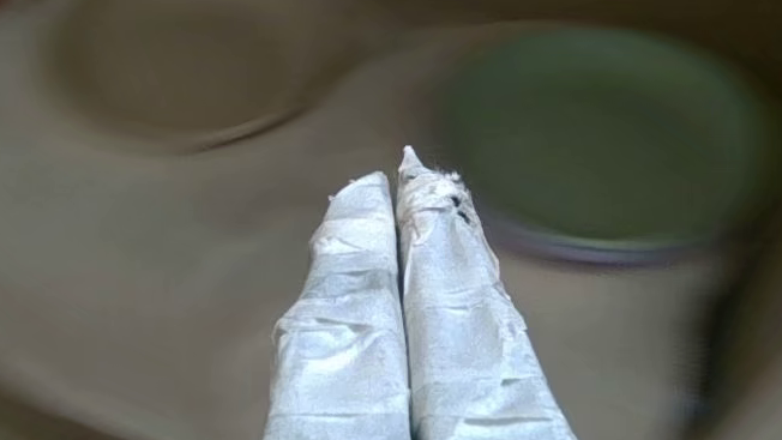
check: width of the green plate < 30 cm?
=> Yes
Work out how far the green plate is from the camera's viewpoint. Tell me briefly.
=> Measured from the camera, the green plate is 45.1 cm away.
